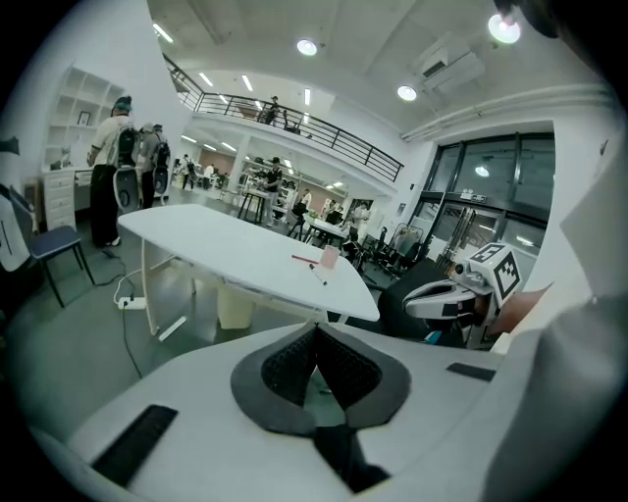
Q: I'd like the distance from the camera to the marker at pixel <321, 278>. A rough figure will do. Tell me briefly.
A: The camera is 0.6 m from the marker at pixel <321, 278>.
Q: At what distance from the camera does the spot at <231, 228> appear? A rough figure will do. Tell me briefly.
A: About 0.7 m from the camera.
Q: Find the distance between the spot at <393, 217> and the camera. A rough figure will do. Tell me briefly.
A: I'd say 4.6 m.
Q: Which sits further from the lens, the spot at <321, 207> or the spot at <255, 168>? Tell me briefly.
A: The spot at <321, 207> is more distant.
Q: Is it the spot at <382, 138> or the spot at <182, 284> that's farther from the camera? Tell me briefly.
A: The spot at <382, 138> is the more distant one.
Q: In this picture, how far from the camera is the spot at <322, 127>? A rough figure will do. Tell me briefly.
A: Maybe 4.1 m.
